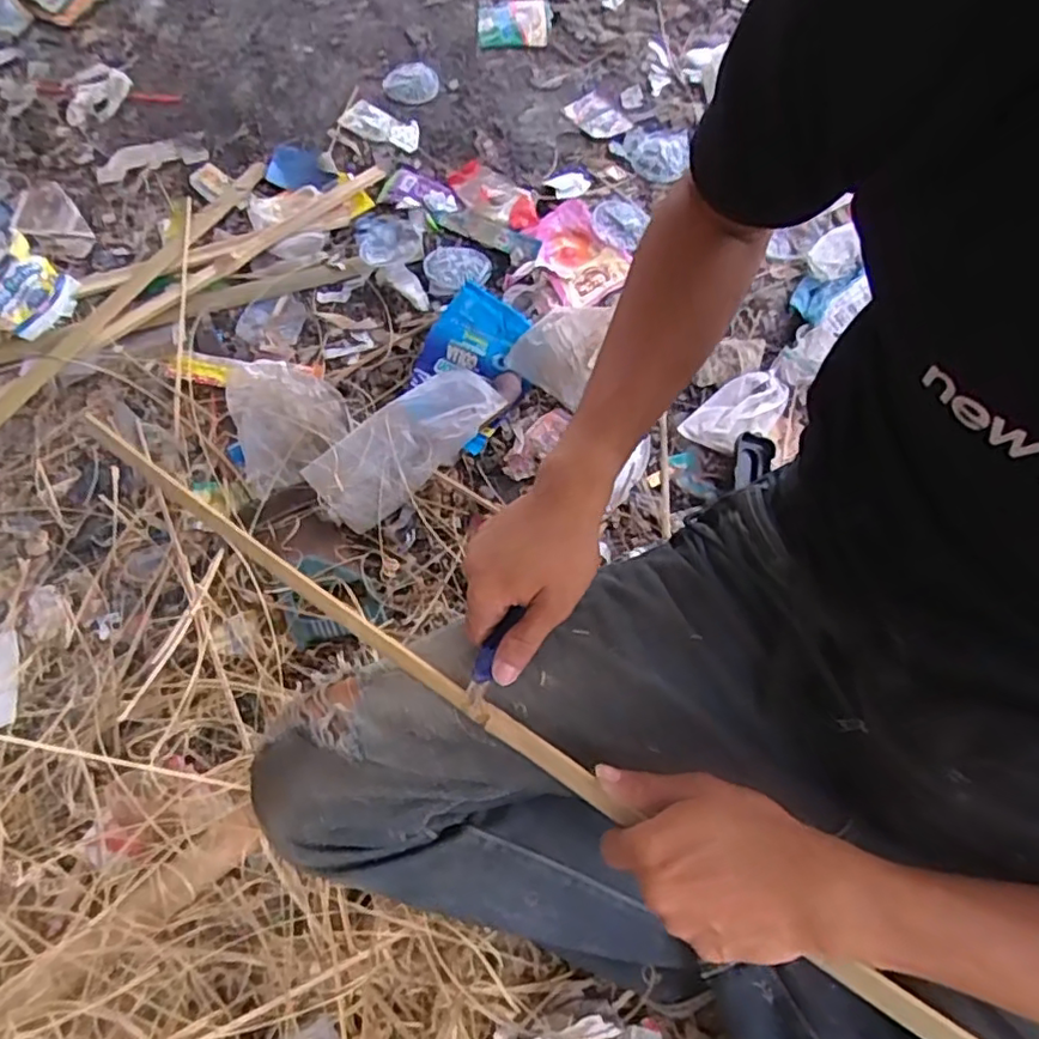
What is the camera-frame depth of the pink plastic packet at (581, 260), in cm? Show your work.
Edge pixels: (547, 214), (608, 296)
True size across the line of sight ≈ 14.5 cm
Apparent size = √((608 - 547)² + (296 - 214)²) = 102 px
Focal length ≈ 690 px
Distance from the camera = focal length · true size / apparent size = 690 · 14.5 / 102 = 98.1 cm
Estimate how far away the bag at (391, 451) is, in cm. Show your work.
Edge pixels: (325, 510), (488, 381)
True size across the line of sight ≈ 25.4 cm
Apparent size = √((488 - 325)² + (510 - 381)²) = 208 px
Distance from the camera = focal length · true size / apparent size = 690 · 25.4 / 208 = 84.3 cm
